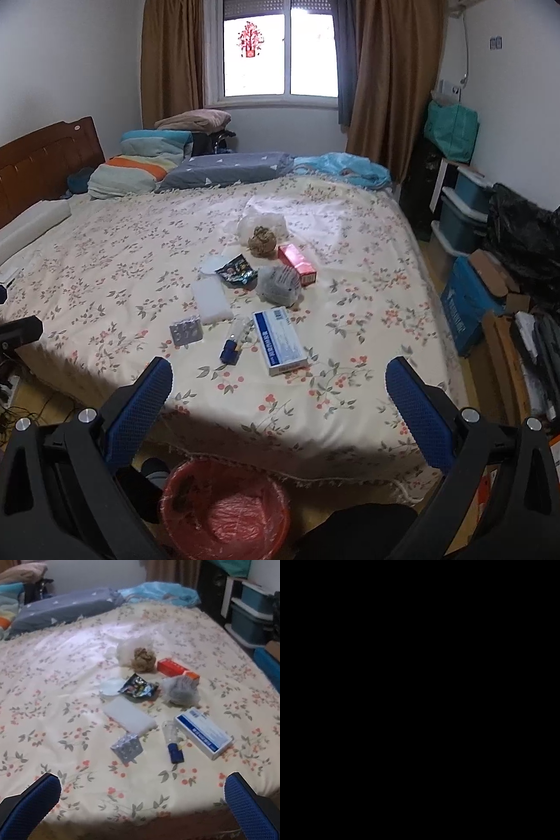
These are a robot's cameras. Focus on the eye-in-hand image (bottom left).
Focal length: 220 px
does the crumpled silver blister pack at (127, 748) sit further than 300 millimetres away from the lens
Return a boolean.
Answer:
true
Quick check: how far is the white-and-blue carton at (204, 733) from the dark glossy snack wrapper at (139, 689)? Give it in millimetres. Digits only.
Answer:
220
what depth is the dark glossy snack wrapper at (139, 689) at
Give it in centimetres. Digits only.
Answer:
59.5
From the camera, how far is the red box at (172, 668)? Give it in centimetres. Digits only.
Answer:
63.9
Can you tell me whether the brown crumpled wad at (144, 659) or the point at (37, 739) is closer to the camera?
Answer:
point at (37, 739)
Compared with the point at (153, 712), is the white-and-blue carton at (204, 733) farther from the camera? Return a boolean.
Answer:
false
